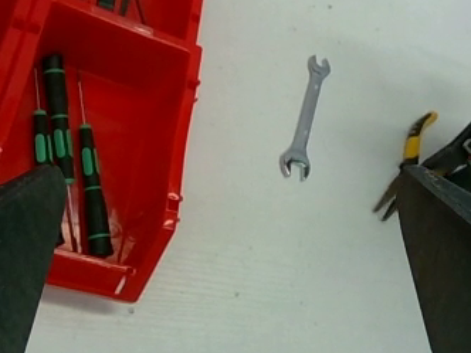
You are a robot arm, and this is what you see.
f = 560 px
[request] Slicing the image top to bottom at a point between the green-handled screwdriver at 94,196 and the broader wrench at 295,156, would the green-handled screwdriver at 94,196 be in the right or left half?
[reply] Left.
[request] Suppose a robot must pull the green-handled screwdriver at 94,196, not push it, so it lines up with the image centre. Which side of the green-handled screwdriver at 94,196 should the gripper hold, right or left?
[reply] Right.
